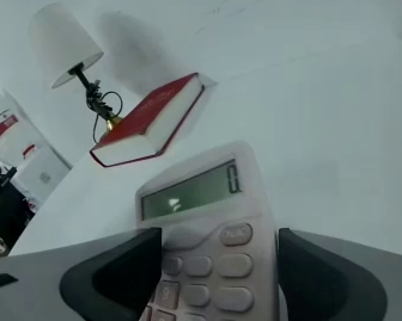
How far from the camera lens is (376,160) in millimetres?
120

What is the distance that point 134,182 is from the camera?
0.958ft

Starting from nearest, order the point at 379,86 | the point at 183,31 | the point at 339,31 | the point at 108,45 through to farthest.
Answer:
the point at 379,86 → the point at 339,31 → the point at 183,31 → the point at 108,45

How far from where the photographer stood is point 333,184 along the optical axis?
0.442ft

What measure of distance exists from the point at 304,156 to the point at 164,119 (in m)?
0.229

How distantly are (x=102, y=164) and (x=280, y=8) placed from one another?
1.614ft

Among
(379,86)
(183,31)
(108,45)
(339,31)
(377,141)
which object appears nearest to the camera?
(377,141)

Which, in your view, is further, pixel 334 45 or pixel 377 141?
pixel 334 45

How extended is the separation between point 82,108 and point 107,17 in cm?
38.5

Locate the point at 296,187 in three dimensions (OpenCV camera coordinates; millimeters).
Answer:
(88, 27, 154)

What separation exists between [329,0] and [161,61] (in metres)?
0.419

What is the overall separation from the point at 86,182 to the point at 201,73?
1.255ft

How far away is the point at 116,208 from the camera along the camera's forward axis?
274 millimetres

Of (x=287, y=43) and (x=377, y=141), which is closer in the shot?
(x=377, y=141)

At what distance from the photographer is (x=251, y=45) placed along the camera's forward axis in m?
0.341

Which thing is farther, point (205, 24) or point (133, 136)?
point (205, 24)

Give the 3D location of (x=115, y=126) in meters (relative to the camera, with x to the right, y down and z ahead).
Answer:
(-0.211, -0.081, 0.424)

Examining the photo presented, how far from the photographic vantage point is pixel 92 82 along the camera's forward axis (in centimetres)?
54.6

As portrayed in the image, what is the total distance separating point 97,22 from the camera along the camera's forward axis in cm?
39.1

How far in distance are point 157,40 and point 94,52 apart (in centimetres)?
15.4

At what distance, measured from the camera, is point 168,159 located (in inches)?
11.50

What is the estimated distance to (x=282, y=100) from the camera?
251mm

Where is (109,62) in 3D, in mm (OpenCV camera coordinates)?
(-286, -288, 479)
